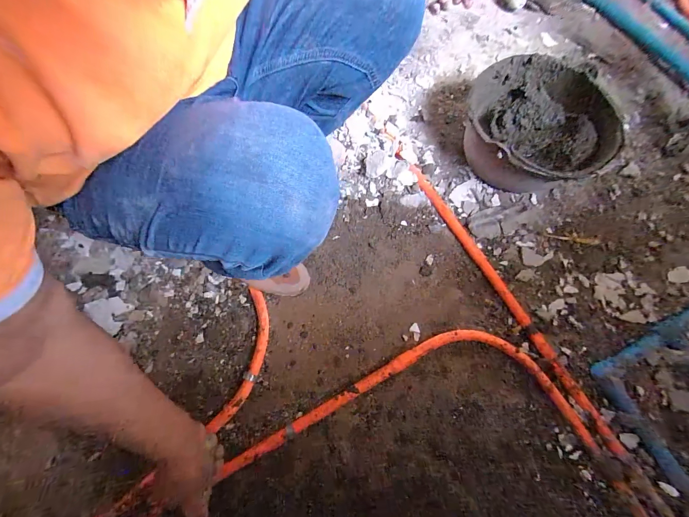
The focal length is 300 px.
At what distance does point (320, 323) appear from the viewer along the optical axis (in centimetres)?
60.2

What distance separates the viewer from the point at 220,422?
1.678 feet

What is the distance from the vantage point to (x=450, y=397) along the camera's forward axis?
0.547m

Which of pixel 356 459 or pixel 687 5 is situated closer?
pixel 356 459

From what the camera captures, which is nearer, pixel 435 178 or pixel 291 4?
pixel 291 4

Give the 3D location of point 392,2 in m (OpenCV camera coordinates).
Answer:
(0.049, -0.263, 0.311)

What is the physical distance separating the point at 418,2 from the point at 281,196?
283 millimetres

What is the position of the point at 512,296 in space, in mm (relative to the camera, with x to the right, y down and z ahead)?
(334, 75, 603)

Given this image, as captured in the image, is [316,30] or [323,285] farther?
[323,285]

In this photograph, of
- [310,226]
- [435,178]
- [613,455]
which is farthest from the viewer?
[435,178]

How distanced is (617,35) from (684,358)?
0.856 meters

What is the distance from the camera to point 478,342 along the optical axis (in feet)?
1.885

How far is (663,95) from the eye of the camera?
815 mm

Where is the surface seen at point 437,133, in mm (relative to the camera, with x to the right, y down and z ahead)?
(226, -302, 733)

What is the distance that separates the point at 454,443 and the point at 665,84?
1.084m

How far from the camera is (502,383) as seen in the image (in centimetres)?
55.6

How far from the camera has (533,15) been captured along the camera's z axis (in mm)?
858

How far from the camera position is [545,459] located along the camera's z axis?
51.9cm

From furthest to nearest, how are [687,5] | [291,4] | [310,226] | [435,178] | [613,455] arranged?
[687,5]
[435,178]
[613,455]
[291,4]
[310,226]

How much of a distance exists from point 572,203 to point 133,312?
96.6 cm

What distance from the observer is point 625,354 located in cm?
58.3

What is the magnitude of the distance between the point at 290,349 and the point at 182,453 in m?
0.231

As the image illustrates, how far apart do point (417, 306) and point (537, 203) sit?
374 mm
